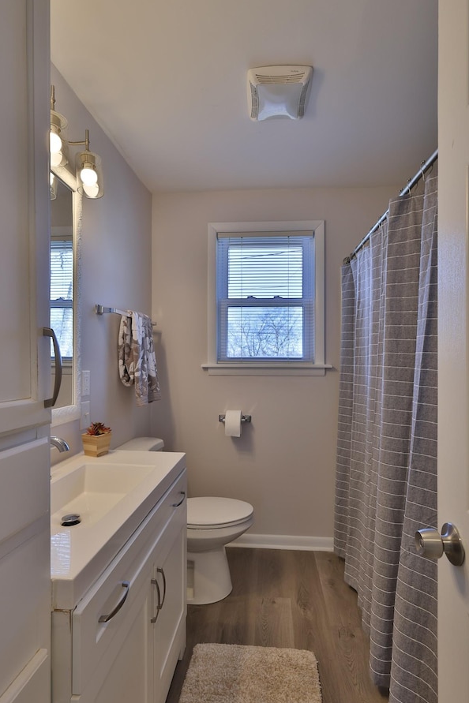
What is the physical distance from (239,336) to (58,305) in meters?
1.33

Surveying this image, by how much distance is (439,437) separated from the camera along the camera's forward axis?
0.79 meters

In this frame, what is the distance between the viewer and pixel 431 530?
72 centimetres

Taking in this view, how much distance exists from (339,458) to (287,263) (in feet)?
4.30

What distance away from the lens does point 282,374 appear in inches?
103

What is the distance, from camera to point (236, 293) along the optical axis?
2.71 metres

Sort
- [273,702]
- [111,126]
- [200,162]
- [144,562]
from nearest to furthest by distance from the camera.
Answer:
1. [144,562]
2. [273,702]
3. [111,126]
4. [200,162]

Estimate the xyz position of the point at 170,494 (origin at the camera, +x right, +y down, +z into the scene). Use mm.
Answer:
(-233, 524, 1455)

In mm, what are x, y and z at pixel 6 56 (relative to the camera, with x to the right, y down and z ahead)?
(-345, -448, 604)

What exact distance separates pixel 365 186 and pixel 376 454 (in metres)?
1.76

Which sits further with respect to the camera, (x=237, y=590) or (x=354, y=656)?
(x=237, y=590)

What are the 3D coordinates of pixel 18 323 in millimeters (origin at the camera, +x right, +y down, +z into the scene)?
(-347, -46, 639)

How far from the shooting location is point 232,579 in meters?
2.27

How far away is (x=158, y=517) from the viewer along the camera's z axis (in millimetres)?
1302

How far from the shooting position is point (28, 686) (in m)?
0.65

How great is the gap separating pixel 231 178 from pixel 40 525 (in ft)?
7.56

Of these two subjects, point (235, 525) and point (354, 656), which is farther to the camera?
point (235, 525)

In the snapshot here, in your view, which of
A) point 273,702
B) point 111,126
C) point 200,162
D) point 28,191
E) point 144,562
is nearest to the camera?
point 28,191

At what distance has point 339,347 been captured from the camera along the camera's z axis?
8.41 ft

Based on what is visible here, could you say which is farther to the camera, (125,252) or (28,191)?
(125,252)

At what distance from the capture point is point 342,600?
2072mm

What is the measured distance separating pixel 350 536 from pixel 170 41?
2.44m

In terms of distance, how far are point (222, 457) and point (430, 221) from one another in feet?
6.33
